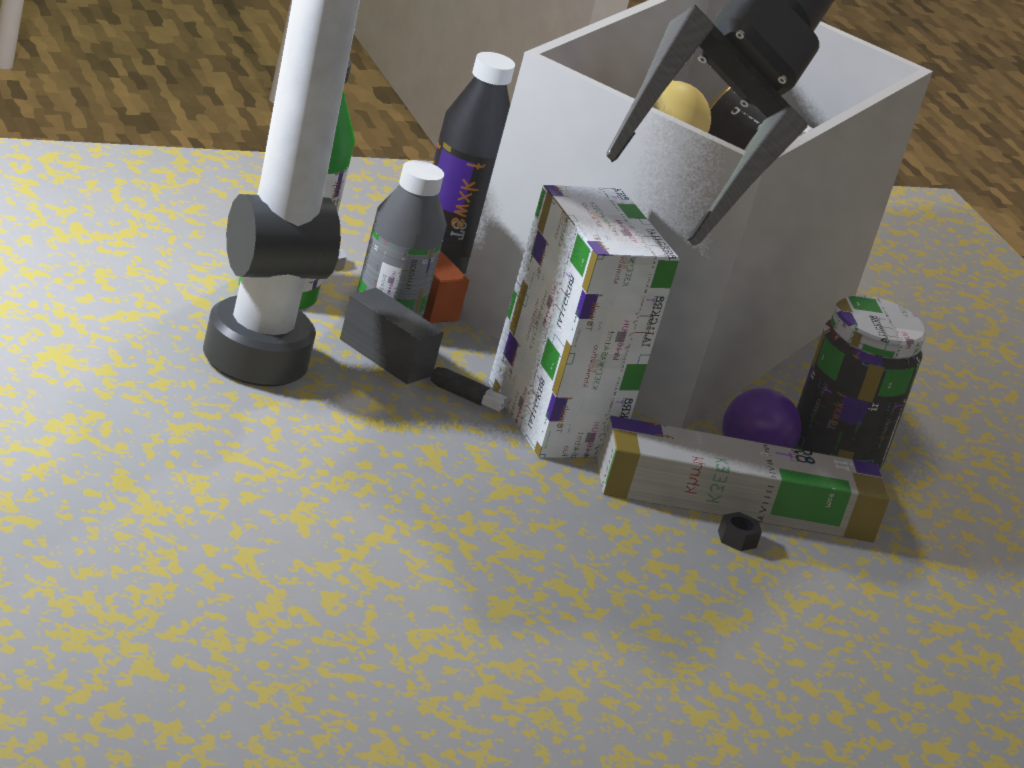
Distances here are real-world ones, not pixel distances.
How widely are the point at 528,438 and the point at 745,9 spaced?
1.718 feet

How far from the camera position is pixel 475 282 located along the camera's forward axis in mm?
2075

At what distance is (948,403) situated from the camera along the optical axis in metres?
2.170

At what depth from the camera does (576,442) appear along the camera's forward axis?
76.64 inches

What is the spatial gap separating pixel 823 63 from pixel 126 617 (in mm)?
819

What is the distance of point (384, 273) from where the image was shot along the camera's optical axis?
2016 mm

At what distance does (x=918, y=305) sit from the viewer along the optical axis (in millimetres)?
2313

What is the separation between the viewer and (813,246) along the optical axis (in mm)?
2099

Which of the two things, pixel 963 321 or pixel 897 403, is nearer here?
pixel 897 403

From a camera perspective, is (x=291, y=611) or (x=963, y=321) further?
(x=963, y=321)

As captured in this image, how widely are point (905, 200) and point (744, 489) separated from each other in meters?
0.652

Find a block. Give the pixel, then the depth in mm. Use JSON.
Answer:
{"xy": [391, 335], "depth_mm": 1985}

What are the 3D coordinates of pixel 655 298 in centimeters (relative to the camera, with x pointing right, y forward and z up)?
(9.8, 190.3, 5.8)

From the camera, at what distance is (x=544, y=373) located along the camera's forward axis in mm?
1935

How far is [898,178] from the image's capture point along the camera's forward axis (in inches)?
162.64

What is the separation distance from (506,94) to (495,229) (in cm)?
11.8

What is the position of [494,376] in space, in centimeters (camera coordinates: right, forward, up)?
(-1.3, 200.9, 0.5)

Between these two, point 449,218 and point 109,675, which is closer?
point 109,675
